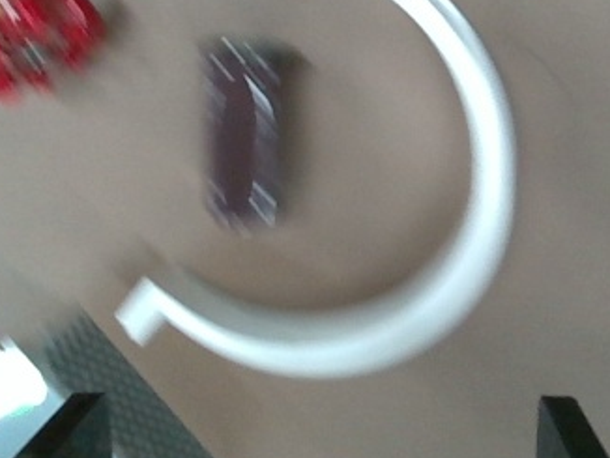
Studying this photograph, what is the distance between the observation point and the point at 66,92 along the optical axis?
11.58 inches

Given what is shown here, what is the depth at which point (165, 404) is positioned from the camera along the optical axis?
0.350 metres

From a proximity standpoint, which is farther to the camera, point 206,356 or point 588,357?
point 206,356

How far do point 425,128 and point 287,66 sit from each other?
55 millimetres

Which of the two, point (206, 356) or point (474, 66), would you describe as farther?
point (206, 356)

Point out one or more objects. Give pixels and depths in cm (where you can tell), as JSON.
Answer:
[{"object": "red handwheel", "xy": [43, 25], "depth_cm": 24.7}, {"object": "white half-ring clamp", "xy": [487, 212]}]

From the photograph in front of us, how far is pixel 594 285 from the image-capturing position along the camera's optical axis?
263mm

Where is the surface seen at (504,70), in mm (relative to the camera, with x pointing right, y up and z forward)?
(68, 54, 240)

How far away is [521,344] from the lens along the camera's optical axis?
11.09 inches

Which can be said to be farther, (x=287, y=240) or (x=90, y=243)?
(x=90, y=243)

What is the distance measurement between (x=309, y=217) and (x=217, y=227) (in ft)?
0.131

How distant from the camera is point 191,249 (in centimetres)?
30.8

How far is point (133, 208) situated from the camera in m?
0.308

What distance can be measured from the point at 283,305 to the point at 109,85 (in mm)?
113

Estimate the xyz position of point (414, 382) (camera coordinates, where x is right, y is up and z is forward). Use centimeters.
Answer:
(4.6, -6.3, 30.4)

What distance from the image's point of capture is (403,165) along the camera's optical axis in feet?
0.869

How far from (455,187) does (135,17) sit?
135 millimetres

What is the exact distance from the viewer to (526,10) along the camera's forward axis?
0.229m
